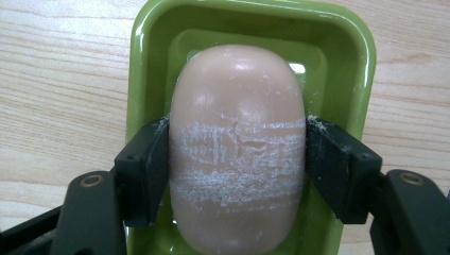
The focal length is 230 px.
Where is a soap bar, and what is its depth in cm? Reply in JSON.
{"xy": [237, 132], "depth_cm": 7.7}
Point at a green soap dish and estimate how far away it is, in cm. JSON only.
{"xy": [314, 33], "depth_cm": 10.1}
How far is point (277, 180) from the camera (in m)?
0.082
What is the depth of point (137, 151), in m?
0.069
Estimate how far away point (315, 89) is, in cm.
11.1
